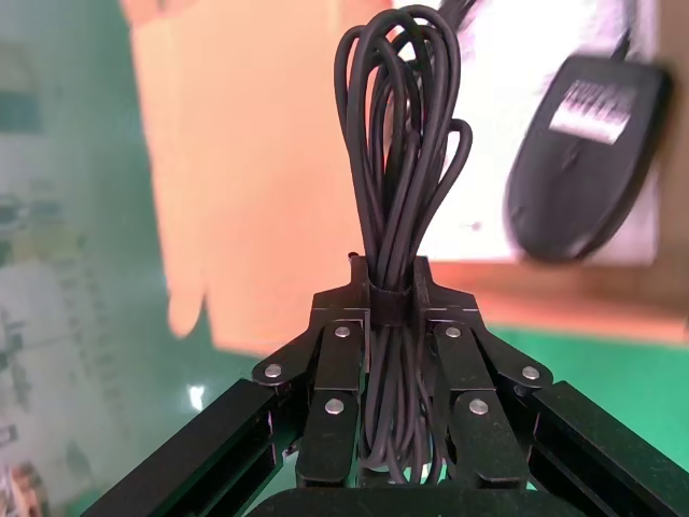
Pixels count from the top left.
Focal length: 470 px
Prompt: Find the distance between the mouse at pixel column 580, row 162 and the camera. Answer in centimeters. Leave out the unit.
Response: 22.8

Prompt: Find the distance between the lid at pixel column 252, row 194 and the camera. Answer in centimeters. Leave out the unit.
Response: 40.8

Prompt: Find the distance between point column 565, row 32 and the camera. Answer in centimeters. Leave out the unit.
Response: 24.2

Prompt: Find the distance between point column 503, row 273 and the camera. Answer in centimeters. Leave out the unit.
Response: 29.1

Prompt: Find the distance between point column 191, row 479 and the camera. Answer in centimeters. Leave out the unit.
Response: 8.1

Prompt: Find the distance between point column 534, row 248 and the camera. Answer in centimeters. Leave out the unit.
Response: 25.1

